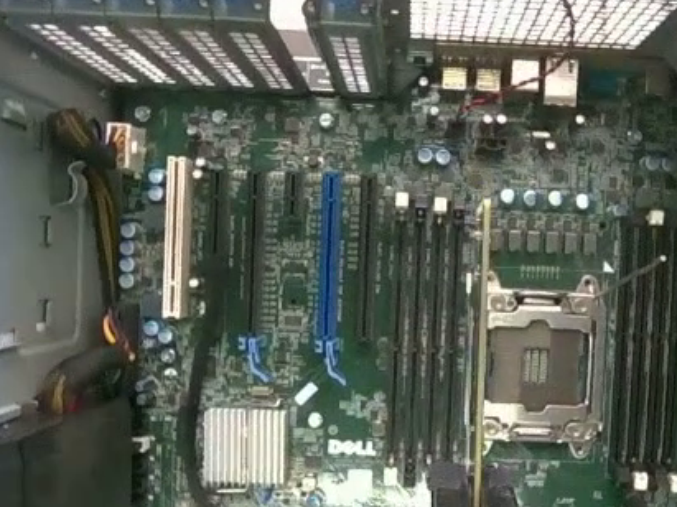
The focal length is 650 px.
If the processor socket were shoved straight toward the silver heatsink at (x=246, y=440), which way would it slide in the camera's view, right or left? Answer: left
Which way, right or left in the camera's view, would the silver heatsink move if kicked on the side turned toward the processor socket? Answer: left
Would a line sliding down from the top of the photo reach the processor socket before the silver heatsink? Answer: yes
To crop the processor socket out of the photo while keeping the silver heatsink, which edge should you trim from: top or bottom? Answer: top
